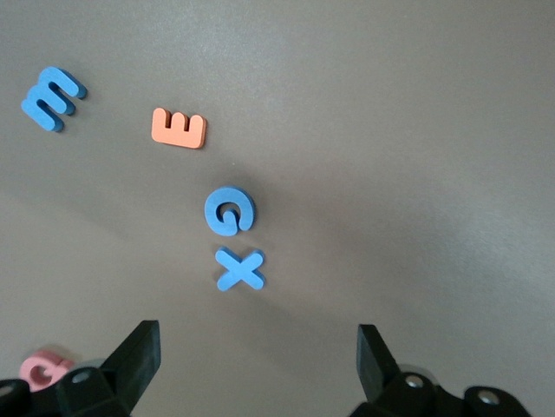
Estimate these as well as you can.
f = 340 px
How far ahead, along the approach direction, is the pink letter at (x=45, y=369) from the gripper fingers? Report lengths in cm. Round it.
I'd say 9 cm.
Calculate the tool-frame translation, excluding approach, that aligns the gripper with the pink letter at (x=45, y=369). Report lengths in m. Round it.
Shift 0.17 m left and 0.07 m down.
